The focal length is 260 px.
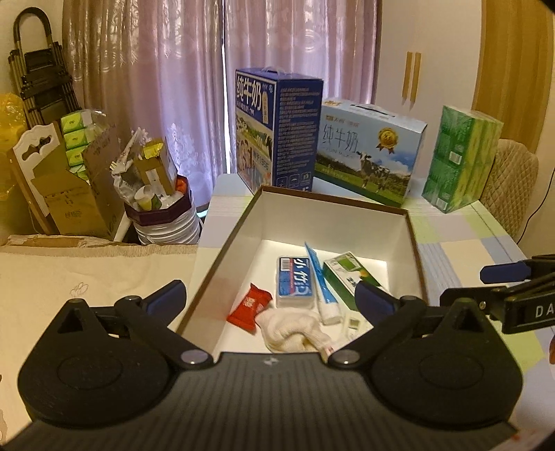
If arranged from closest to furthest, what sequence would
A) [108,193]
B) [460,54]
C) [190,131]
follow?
1. [460,54]
2. [108,193]
3. [190,131]

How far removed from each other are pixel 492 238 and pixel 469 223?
0.08 meters

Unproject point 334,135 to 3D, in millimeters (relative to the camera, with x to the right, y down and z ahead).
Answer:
(152, -202, 590)

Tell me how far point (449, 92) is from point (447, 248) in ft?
1.95

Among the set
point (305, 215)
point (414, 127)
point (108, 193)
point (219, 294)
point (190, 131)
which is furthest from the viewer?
point (190, 131)

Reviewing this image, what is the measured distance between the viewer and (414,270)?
0.974ft

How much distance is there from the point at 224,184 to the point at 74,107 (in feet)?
4.72

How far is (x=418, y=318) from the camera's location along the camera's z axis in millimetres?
75

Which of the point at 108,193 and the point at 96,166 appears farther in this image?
the point at 108,193

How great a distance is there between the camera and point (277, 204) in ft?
1.42

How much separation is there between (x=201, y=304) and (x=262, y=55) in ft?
4.36

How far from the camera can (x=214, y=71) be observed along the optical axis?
1.19m

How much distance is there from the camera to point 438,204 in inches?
22.82

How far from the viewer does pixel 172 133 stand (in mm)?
1409

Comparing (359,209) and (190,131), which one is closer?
(359,209)

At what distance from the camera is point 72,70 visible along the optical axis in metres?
1.08

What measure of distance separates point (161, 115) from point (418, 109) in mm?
1343

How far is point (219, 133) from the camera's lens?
1427 mm

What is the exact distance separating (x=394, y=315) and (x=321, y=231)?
1.201ft

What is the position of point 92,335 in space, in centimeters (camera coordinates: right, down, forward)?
(-5.3, 3.5, 5.8)

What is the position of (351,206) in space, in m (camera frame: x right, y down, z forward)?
(0.128, -0.021, 0.398)

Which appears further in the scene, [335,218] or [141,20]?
[141,20]

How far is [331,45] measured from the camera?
3.739 ft
